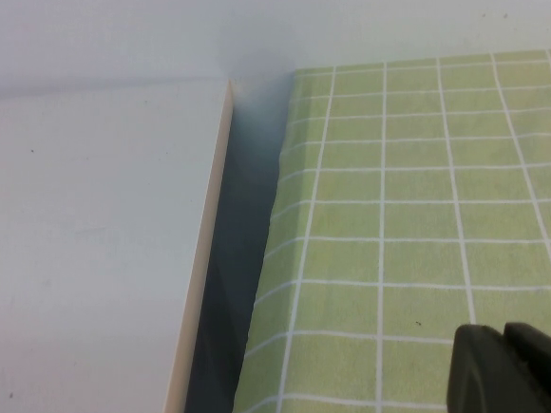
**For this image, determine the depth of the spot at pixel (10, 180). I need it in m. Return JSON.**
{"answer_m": 0.526}

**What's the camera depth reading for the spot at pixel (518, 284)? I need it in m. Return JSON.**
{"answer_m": 0.325}

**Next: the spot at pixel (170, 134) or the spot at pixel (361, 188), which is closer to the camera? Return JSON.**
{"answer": "spot at pixel (361, 188)"}

